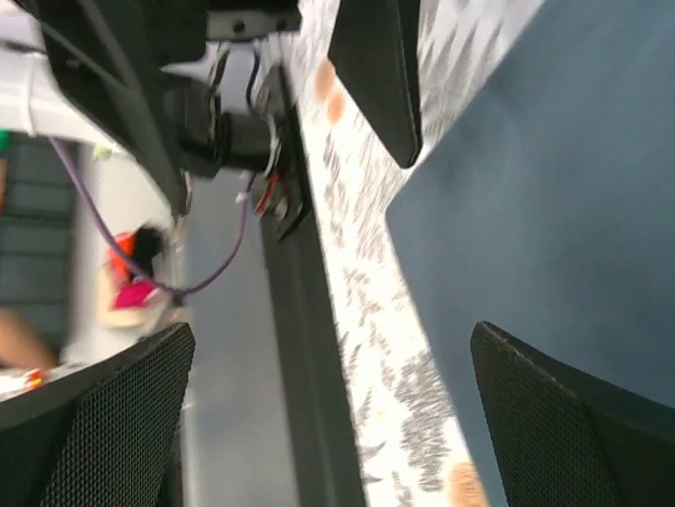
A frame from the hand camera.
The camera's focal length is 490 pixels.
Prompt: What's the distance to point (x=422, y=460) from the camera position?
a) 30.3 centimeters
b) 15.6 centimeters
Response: a) 30.3 centimeters

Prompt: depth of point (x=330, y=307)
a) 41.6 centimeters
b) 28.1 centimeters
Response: a) 41.6 centimeters

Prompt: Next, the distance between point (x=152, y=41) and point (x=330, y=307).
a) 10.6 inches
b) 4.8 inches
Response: a) 10.6 inches

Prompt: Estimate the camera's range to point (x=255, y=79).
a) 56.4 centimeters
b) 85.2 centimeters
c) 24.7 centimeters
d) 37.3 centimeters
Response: a) 56.4 centimeters

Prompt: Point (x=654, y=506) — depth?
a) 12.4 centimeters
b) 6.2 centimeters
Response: b) 6.2 centimeters

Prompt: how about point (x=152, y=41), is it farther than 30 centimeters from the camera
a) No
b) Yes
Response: a) No

